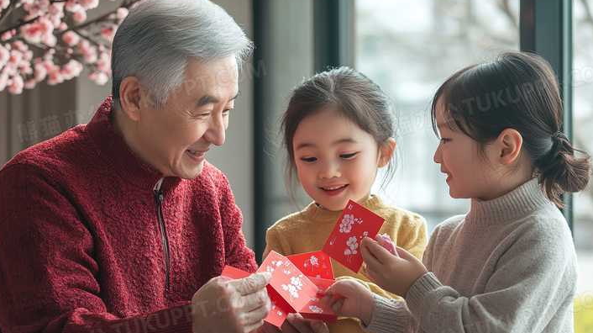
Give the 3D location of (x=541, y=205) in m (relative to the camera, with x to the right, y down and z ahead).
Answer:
(0.56, 0.09, 1.19)

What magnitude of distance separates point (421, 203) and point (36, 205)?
1.89m

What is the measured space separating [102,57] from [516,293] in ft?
7.14

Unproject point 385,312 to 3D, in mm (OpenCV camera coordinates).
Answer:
(215, 353, 1270)

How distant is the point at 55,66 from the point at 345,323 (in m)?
2.01

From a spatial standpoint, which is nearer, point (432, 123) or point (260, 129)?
point (432, 123)

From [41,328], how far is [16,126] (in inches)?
87.7

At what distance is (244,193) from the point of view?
137 inches

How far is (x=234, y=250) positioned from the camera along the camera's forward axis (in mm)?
1664

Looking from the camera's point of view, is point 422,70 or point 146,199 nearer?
point 146,199

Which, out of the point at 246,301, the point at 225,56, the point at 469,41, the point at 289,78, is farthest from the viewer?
the point at 289,78

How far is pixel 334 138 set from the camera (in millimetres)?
1508

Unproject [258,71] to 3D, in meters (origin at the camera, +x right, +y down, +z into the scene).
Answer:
(-0.25, -0.61, 3.44)

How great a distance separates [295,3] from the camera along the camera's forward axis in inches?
128

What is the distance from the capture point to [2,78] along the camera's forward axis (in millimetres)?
2313

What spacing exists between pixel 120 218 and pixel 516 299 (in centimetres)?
98

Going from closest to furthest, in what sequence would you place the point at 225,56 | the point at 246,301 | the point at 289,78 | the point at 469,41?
the point at 246,301 < the point at 225,56 < the point at 469,41 < the point at 289,78

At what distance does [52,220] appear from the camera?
1262 mm

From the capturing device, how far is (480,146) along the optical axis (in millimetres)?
1219

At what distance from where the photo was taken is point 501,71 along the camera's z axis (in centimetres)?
124

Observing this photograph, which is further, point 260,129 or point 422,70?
point 260,129

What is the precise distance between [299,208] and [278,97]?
172 cm

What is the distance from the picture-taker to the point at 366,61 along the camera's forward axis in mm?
2882
